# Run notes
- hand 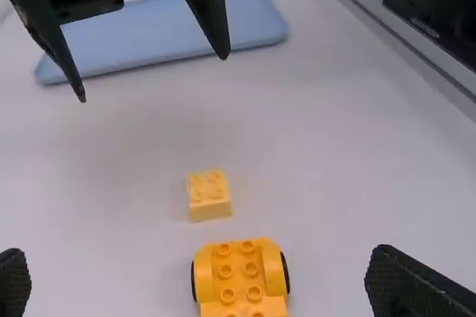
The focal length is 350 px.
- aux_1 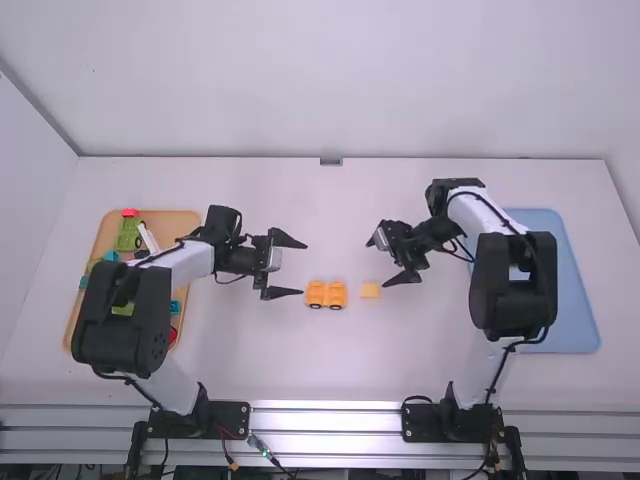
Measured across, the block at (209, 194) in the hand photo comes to 3.4 cm.
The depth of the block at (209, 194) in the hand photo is 28.3 cm.
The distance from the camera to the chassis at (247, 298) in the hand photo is 21.1 cm.
